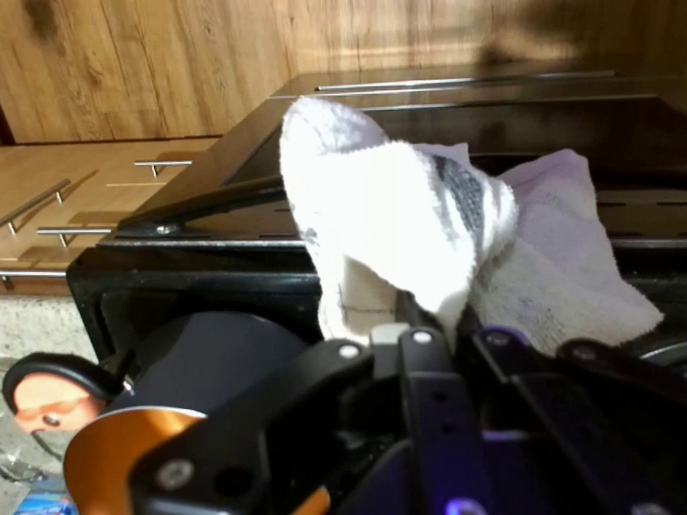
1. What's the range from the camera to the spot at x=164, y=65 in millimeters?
About 1301 millimetres.
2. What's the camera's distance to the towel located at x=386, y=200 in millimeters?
About 157 millimetres.
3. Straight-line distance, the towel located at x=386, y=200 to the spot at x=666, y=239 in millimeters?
About 382 millimetres.
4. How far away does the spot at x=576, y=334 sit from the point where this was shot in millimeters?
About 163 millimetres.
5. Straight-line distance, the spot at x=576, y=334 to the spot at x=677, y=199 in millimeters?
About 421 millimetres.
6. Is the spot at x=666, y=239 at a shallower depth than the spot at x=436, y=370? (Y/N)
N.
